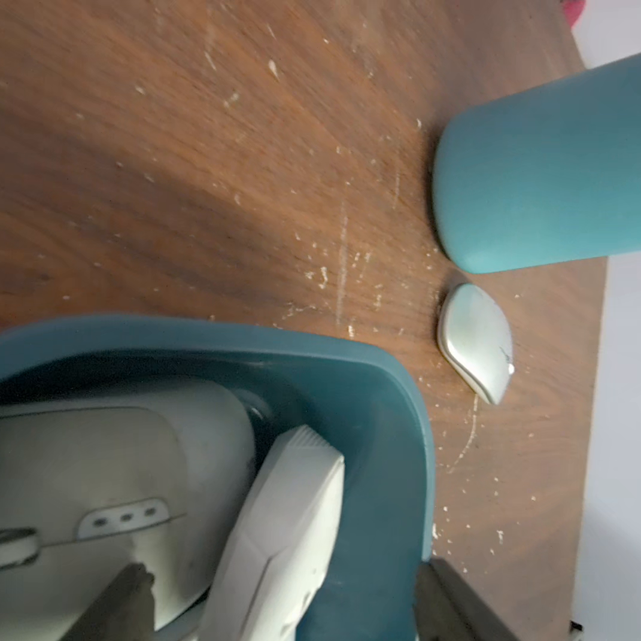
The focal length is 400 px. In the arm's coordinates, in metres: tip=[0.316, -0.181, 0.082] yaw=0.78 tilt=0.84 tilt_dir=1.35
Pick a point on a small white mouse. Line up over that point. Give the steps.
Small white mouse: pixel (474, 335)
Where the gripper would land: (277, 582)
Offset right in the picture ~ 0.219 m
Offset up in the picture ~ 0.052 m
Picture right, in the arm's axes = (cos(yaw), sin(yaw)) = (cos(0.78), sin(0.78)) = (0.711, 0.703)
Picture up, in the arm's axes = (-sin(yaw), cos(yaw)) = (-0.703, 0.711)
Move = offset right * picture right + offset up * picture up = 0.219 * (0.711, 0.703) + 0.052 * (-0.703, 0.711) = (0.119, 0.191) m
New position = tip + move = (0.316, -0.181) + (0.119, 0.191) = (0.435, 0.010) m
Length of the move = sqrt(0.119**2 + 0.191**2) = 0.225 m
Lined up before moving (within 0.02 m)? 0.225 >= 0.02, so no
